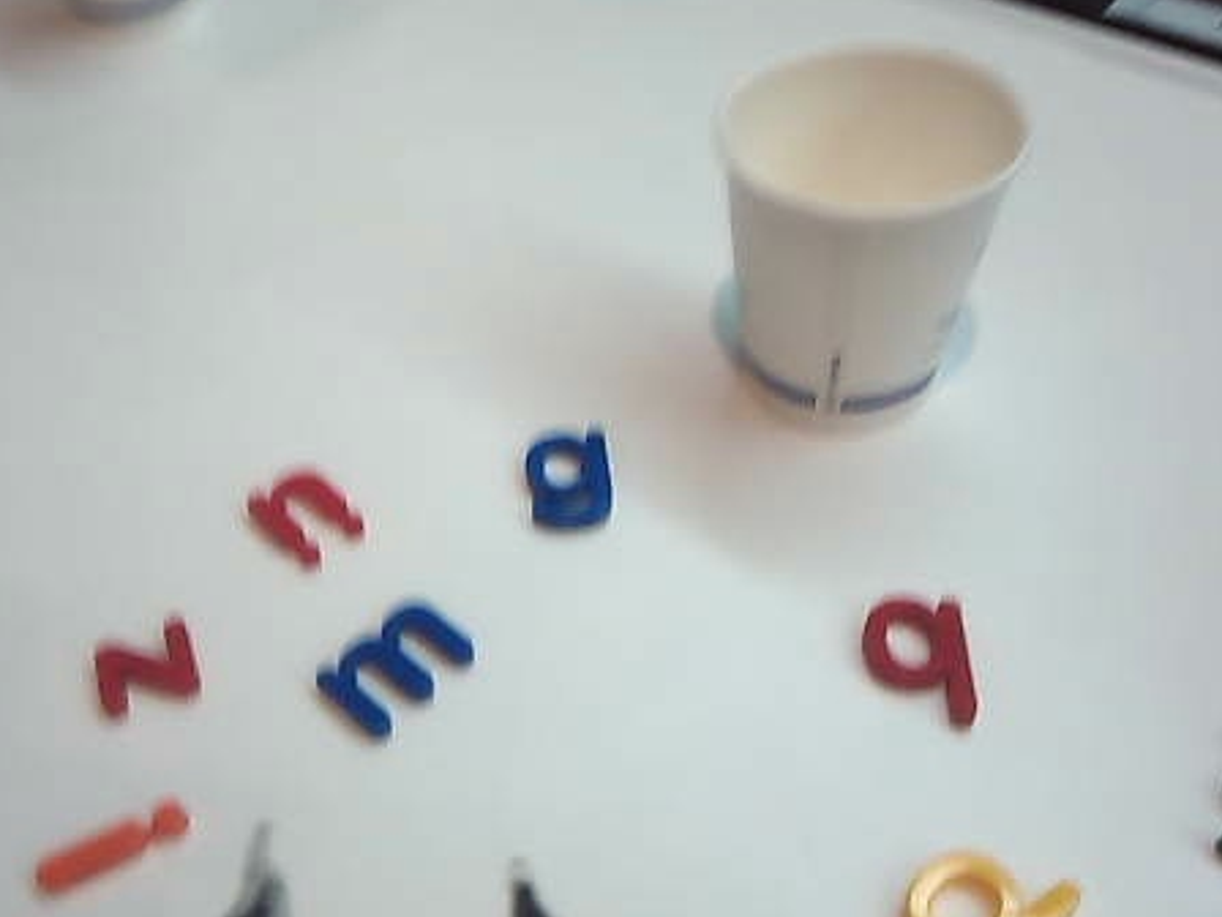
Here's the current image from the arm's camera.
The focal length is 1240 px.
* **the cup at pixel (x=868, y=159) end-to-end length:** 9.5 centimeters.
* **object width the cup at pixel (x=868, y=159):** 5.9 centimeters.
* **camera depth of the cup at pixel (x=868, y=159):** 33.7 centimeters.
